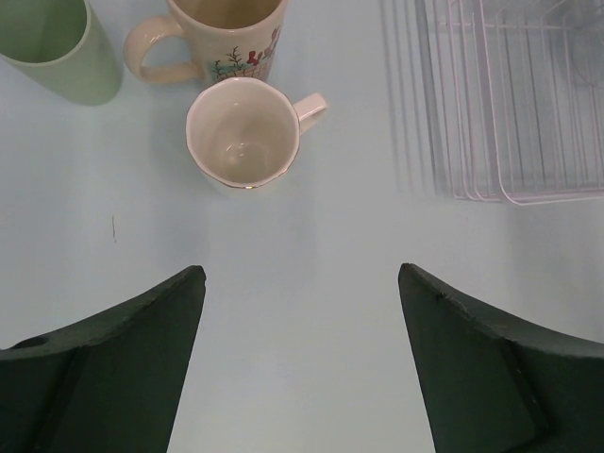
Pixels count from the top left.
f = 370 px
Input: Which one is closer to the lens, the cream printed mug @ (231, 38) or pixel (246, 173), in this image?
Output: The cream printed mug @ (231, 38)
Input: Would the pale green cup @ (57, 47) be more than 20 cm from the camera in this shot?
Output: Yes
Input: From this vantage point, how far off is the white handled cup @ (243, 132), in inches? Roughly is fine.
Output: 14 in
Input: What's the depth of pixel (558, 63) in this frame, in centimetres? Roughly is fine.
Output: 45 cm
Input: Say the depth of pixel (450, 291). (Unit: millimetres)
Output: 110 mm
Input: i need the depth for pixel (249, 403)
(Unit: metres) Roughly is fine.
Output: 0.37 m
